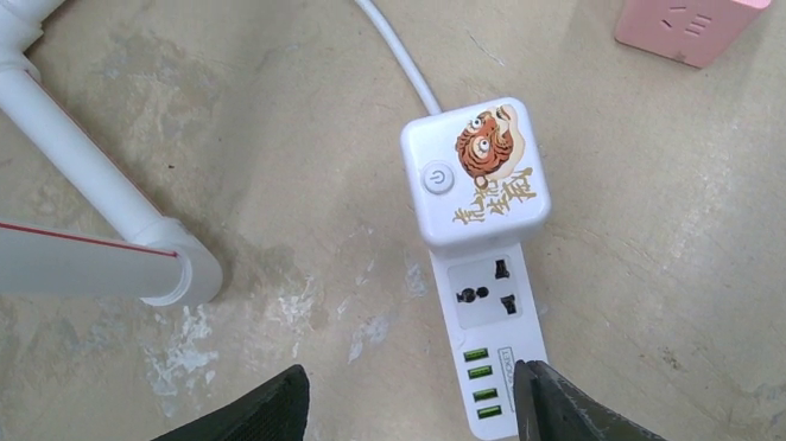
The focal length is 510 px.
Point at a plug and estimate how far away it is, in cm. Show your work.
Pixel: (684, 30)
Edges: (615, 33), (740, 33)
Span in pixels = 740 - 615 = 125 px
True span ≈ 6.5 cm
Depth = focal length · true span / span in pixels = 510 · 6.5 / 125 = 26.5 cm
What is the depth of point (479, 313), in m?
0.27
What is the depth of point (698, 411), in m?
0.30
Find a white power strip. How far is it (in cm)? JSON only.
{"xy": [470, 154], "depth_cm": 21.2}
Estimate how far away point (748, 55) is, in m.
0.30
